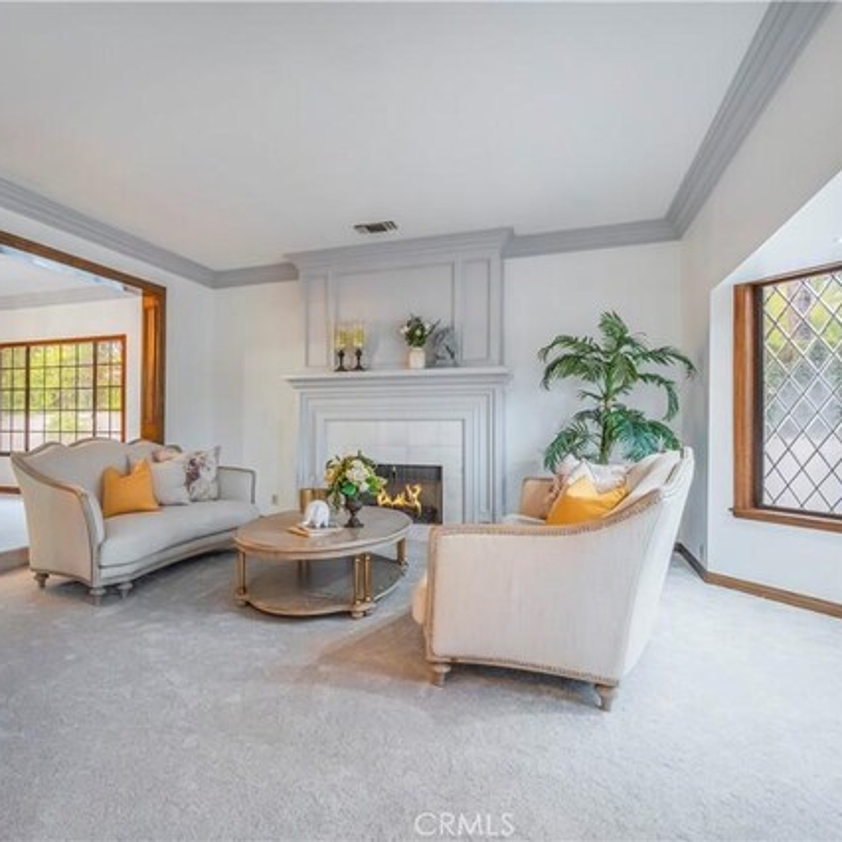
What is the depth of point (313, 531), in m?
3.119
